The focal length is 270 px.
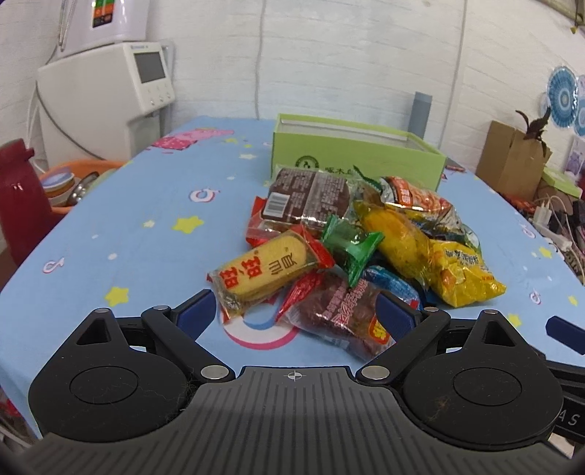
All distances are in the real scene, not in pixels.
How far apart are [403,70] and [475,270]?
0.79 m

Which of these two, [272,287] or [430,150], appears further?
[430,150]

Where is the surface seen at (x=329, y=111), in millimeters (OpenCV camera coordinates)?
(101, -390, 841)

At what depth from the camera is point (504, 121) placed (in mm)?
817

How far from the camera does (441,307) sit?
245 mm

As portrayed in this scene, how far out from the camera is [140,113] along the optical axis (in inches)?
23.47

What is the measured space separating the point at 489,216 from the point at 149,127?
0.96 metres

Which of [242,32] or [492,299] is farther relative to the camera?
[242,32]

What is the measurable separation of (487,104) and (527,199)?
0.42 meters

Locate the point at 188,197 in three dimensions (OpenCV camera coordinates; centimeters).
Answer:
(-16.1, -4.7, 37.3)

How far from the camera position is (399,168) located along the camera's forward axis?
0.40 m

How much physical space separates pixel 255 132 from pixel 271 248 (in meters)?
0.55

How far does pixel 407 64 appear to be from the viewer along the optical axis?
739 mm

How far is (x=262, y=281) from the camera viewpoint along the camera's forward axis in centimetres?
21.5

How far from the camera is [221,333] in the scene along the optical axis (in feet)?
0.66

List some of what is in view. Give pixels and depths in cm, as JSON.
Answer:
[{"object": "blue star-print tablecloth", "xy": [121, 233], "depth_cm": 28.5}, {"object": "open green box", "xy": [358, 157], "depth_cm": 39.4}, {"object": "yellow biscuit pack", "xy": [263, 270], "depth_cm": 22.0}, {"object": "dark red packet", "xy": [340, 314], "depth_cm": 19.7}]

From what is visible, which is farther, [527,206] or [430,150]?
[527,206]

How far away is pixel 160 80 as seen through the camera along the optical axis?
2.209 feet
